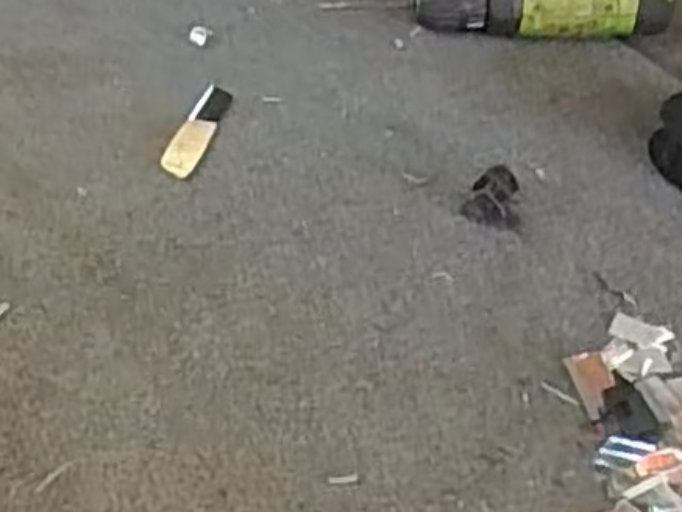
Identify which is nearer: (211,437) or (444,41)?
(211,437)

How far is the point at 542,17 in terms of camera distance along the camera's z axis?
0.72 m

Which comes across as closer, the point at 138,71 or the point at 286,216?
the point at 286,216

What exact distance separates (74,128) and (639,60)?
16.16 inches

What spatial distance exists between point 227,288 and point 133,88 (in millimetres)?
191

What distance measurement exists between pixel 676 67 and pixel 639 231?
0.23 metres

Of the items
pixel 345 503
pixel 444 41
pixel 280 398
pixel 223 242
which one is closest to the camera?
pixel 345 503

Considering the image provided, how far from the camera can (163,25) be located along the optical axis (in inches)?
27.08

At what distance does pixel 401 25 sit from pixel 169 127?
8.35 inches

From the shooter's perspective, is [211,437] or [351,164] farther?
[351,164]

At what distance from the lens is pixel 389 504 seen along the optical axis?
0.41 m

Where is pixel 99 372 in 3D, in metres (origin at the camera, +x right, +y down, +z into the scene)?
(-0.107, 0.051, 0.450)

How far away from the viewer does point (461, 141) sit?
0.64 meters

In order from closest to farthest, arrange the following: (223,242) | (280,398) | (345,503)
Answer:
(345,503), (280,398), (223,242)

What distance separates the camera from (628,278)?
0.54m

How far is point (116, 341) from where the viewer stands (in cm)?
46.6

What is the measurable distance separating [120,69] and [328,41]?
153 millimetres

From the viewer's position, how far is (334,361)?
46.8 cm

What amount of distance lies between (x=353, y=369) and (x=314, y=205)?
4.96 inches

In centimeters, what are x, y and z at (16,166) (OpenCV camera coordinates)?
(-18.1, -5.0, 56.0)

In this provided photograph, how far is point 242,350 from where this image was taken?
47.2 centimetres

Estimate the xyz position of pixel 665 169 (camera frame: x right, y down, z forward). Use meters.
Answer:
(0.197, -0.053, 0.614)

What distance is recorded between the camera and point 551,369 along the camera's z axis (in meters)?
0.48
